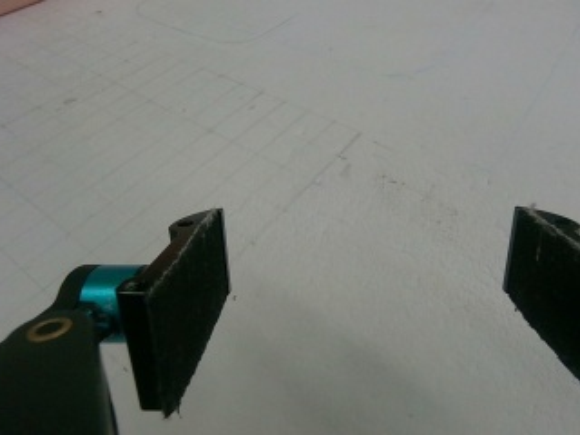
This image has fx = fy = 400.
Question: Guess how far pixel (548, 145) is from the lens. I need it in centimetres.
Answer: 20.7 cm

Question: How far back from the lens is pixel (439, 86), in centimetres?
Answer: 25.3 cm

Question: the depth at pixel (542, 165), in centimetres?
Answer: 19.9 cm

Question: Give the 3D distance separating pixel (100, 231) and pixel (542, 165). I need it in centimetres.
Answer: 23.0 cm

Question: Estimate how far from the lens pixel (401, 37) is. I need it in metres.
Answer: 0.298 m

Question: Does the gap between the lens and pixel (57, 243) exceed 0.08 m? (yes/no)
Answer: Yes

